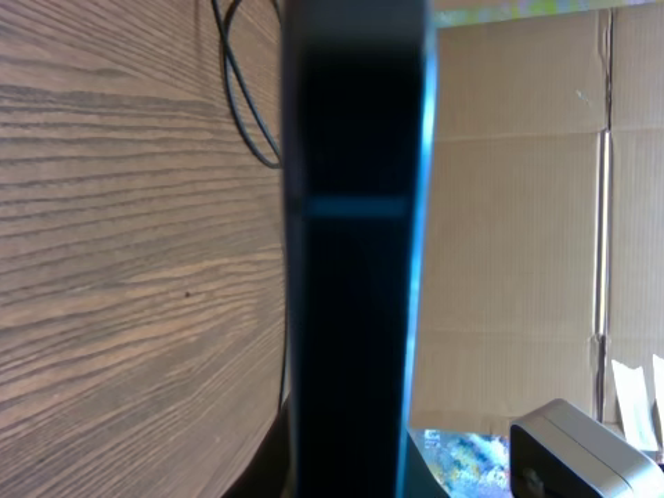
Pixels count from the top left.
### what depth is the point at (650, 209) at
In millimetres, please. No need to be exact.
795 millimetres

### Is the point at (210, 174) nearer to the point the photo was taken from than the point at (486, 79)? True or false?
true

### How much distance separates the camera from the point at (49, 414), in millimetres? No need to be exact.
215 millimetres

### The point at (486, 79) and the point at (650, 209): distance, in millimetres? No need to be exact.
386 millimetres

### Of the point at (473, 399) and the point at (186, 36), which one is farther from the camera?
the point at (473, 399)

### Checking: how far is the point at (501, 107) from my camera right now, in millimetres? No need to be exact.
848 millimetres

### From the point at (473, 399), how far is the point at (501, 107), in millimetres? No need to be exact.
591 millimetres

